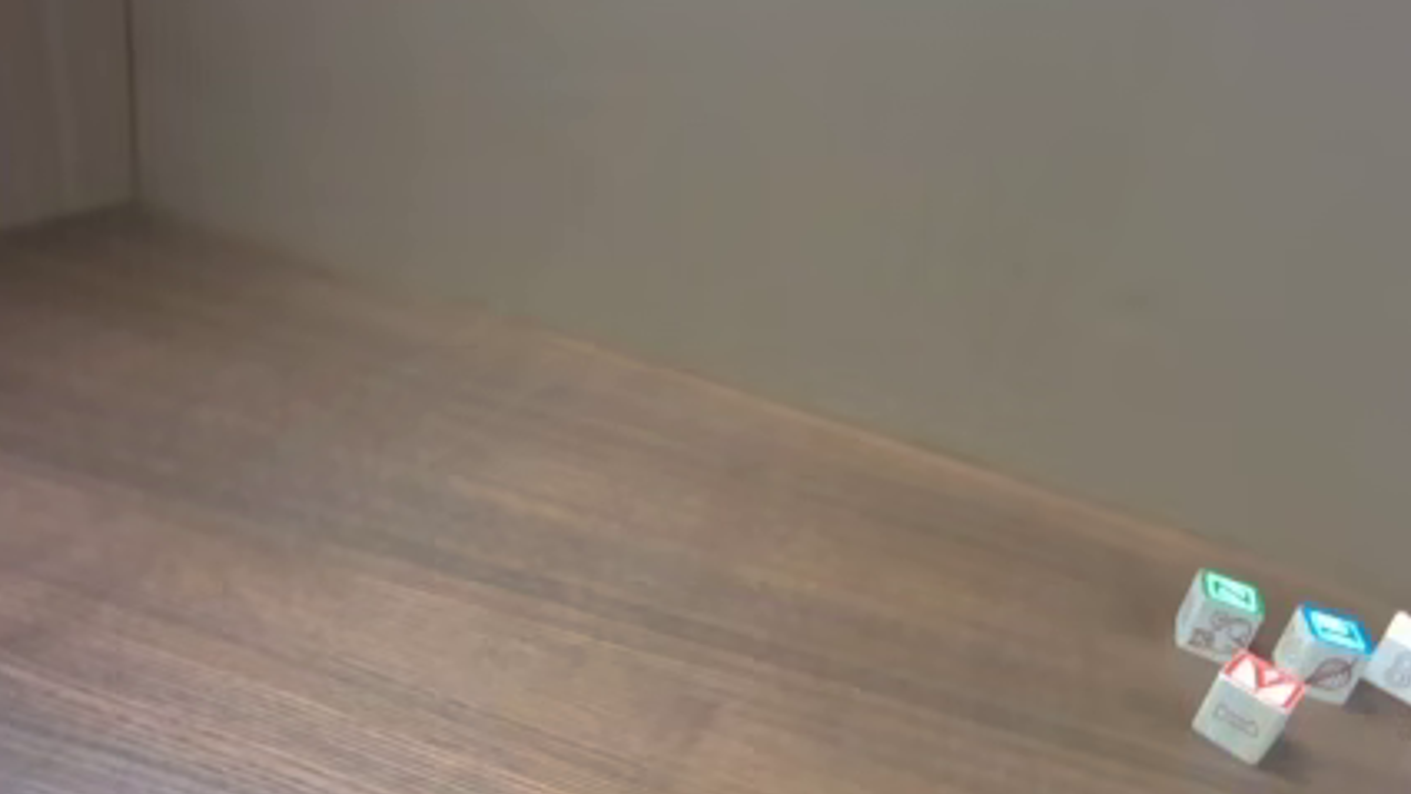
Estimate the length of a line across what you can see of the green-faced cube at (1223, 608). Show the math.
Actual size: about 4.0 cm
Endpoints: (1200, 656), (1238, 578)
Size in pixels = sqrt((1238 - 1200)^2 + (656 - 578)^2) = 87 px
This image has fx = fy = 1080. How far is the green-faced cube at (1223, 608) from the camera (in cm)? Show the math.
Depth = focal length * actual size / size in pixels = 1080 * 4.0 / 87 = 49.7 cm
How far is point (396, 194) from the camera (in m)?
0.625
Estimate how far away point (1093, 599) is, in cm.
52.3
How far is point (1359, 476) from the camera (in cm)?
59.3
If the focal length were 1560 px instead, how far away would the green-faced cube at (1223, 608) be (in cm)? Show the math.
Depth = focal length * actual size / size in pixels = 1560 * 4.0 / 87 = 71.7 cm
